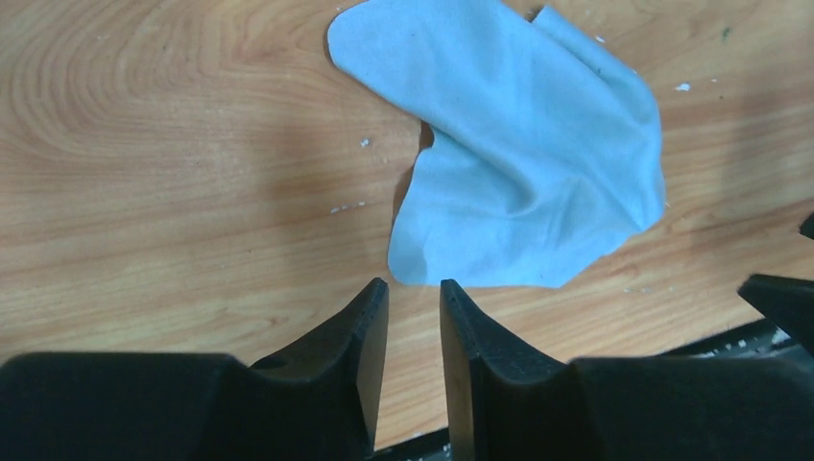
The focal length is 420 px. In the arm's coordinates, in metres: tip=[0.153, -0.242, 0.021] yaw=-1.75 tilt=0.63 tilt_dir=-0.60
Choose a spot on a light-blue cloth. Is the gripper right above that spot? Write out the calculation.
Light-blue cloth: at (538, 163)
Where the gripper would land: (402, 271)
Gap right in the image ≈ 0.049 m
Gap up in the image ≈ 0.042 m
Image right, in the arm's axes = (cos(yaw), sin(yaw)) = (cos(-1.75), sin(-1.75)) = (-0.178, -0.984)
Image up, in the arm's axes = (-sin(yaw), cos(yaw)) = (0.984, -0.178)
Move = gap right × image right + gap up × image up = 0.049 × (-0.178, -0.984) + 0.042 × (0.984, -0.178) = (0.033, -0.056) m
Goal = tip + move = (0.153, -0.242) + (0.033, -0.056) = (0.186, -0.298) m
Length of the move = √(0.033² + (-0.056)²) = 0.065 m
Lined up (within 0.02 m)? 0.065 ≥ 0.02, so no
